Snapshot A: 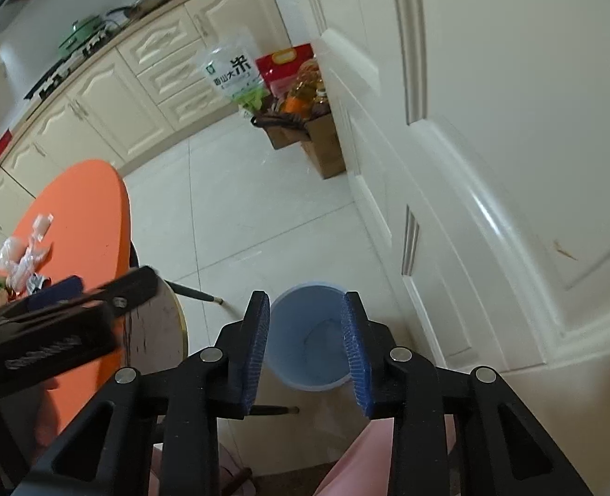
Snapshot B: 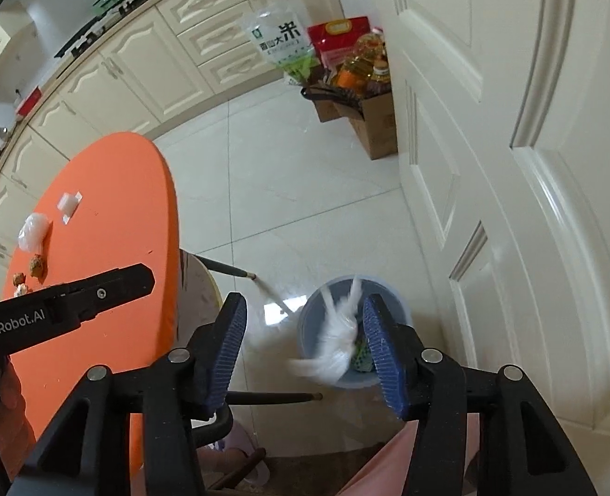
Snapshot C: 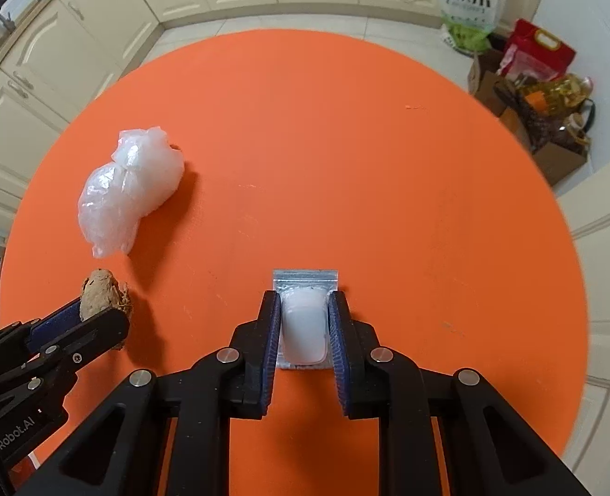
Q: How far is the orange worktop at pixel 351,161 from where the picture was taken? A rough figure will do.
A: 16 centimetres
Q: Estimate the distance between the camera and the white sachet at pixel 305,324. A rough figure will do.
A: 11 centimetres
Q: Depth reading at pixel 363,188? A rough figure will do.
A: 15 centimetres
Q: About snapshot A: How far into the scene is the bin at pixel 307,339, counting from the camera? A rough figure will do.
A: 84 centimetres
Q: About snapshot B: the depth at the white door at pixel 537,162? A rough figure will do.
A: 17 centimetres
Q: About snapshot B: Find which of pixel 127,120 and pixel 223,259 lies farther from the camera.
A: pixel 127,120
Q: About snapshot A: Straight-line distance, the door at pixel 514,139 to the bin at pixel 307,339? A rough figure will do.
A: 80 centimetres
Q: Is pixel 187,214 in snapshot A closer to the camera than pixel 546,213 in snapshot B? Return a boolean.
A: false
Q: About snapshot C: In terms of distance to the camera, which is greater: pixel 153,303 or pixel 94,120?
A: pixel 94,120
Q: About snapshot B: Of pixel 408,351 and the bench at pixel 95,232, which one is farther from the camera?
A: the bench at pixel 95,232
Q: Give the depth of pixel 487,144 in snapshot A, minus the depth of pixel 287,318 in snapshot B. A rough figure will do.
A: -76 centimetres
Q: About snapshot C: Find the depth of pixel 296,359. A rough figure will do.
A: 11 centimetres
